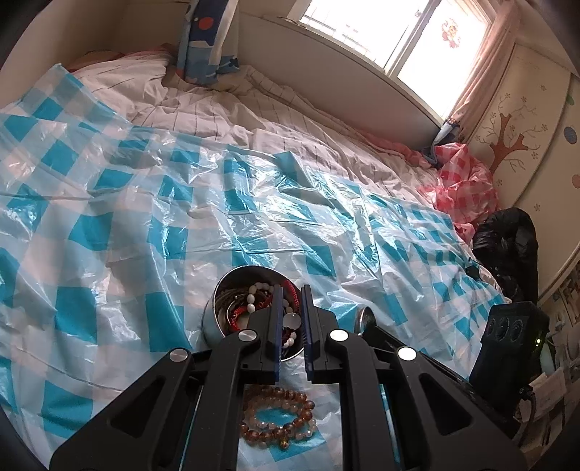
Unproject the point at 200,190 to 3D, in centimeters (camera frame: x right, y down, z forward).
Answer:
(-14.2, -7.4, 33.8)

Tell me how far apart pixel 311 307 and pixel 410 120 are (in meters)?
1.417

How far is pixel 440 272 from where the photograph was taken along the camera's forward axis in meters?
0.472

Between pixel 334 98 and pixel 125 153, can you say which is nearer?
pixel 125 153

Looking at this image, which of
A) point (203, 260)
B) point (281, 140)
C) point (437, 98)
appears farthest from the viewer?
point (437, 98)

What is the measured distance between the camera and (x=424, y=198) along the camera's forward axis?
0.886 metres

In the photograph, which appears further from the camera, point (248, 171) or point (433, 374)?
point (248, 171)

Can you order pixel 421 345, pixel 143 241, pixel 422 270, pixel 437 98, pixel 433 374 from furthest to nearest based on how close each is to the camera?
1. pixel 437 98
2. pixel 422 270
3. pixel 421 345
4. pixel 143 241
5. pixel 433 374

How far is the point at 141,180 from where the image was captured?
280mm

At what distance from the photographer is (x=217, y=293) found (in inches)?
7.39

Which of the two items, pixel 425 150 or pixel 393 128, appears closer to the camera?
pixel 393 128

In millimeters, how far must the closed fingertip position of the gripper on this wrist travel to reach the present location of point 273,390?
123

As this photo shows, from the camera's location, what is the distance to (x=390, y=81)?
90.7 cm

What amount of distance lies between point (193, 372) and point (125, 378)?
13.5 cm

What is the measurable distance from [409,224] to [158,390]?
73.5cm

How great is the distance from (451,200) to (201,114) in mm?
1099

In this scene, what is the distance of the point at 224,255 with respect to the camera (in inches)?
10.29

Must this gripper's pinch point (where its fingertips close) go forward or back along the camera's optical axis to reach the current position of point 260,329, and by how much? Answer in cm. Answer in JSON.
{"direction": "back", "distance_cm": 4.4}

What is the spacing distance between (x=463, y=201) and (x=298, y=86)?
1.016 metres

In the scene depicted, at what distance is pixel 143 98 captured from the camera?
0.411m

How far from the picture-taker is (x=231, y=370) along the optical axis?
0.059m

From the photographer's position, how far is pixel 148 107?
1.391 feet

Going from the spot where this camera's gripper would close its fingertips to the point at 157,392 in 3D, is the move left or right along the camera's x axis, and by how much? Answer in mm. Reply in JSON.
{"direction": "left", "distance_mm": 41}

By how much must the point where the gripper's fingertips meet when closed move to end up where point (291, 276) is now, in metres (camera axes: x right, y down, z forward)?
(0.005, 0.019, 0.162)

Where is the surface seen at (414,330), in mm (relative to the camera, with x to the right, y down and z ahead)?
(208, 155, 301)

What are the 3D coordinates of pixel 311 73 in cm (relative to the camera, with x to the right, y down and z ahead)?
(10.9, -74.9, 83.1)

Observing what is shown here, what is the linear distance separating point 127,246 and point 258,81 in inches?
35.30
